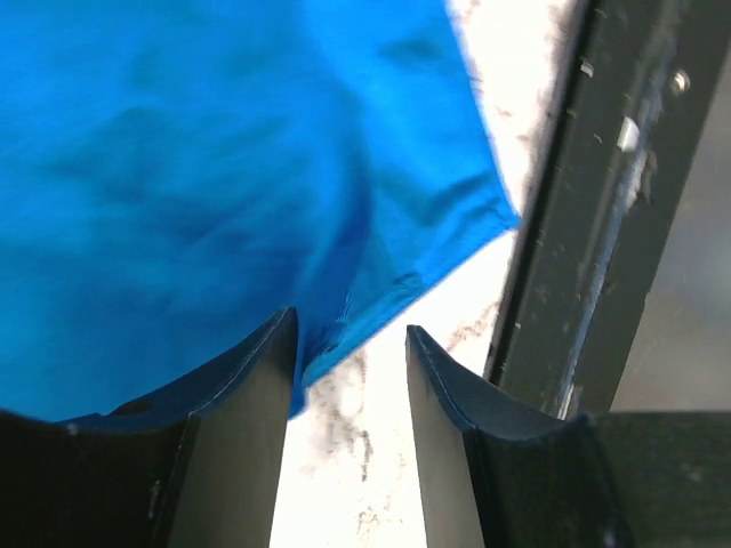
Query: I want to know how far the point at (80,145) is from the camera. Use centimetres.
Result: 12.6 cm.
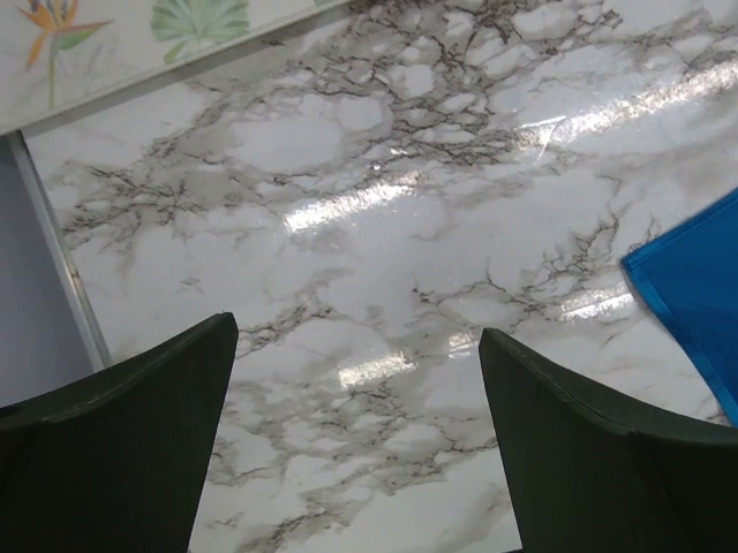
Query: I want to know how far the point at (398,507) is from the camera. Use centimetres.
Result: 35.4 cm.
